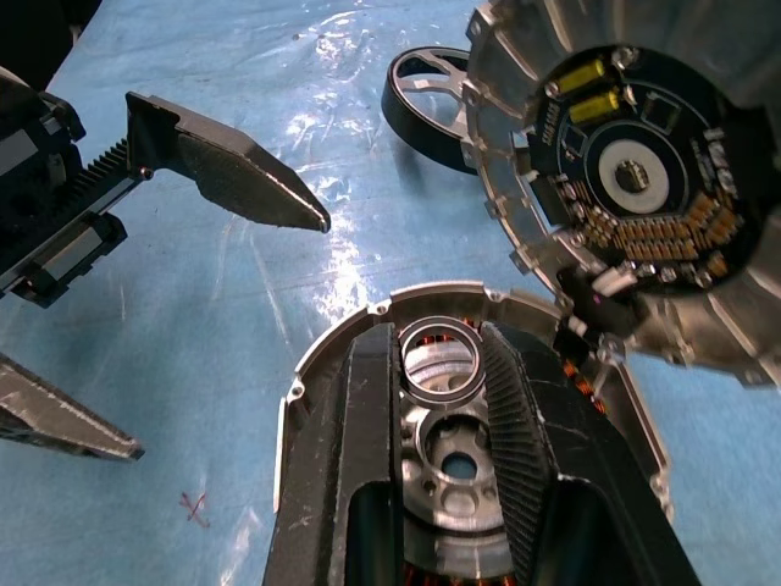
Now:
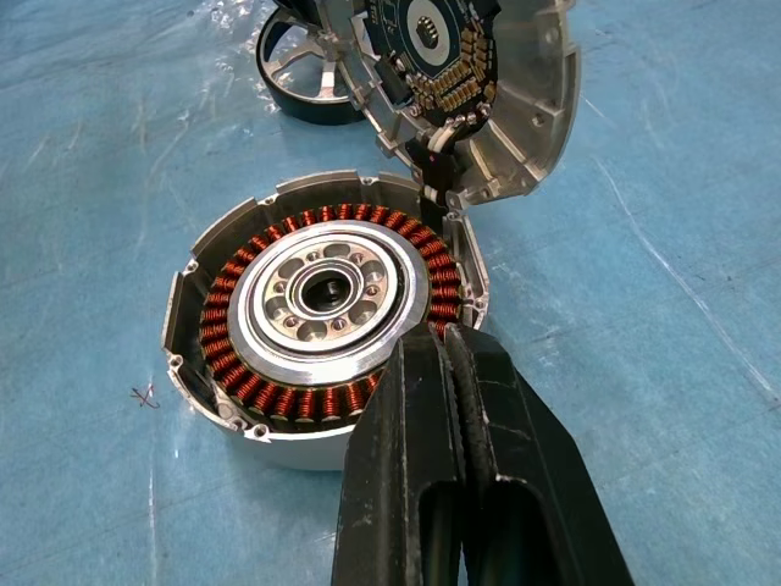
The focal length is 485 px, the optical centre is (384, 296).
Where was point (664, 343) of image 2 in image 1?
out of view
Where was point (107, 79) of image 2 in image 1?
[201, 97]
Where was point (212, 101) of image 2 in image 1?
[308, 144]
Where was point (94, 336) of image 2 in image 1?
[149, 413]
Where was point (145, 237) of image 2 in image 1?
[219, 298]
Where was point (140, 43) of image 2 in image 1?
[240, 61]
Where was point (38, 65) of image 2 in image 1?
[135, 68]
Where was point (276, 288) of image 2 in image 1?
hidden
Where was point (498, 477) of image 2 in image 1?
on the gripper
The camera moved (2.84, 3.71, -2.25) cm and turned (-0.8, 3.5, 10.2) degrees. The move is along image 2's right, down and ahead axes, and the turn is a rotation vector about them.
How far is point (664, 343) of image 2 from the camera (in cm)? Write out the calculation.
In image 1: out of view, so can't triangulate
Estimated depth ≈ 14.8 cm
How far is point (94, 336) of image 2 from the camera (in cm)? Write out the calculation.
In image 1: (149, 413)
Lens distortion: small
Corrected for the turn = (149, 413) rotated by (0.8, -3.5, -10.2) degrees = (137, 453)
Shift in y = 453 - 336 = 117 px
Pixels from centre = 453 - 296 = 157 px
Depth = (focal length × move down - pixels from centre × move ahead) / shift = (485 × 3.71 - 157 × (-2.25)) / 117 = (1799.35 - (-353.25)) / 117 = 2152.6 / 117 = 18.4 cm
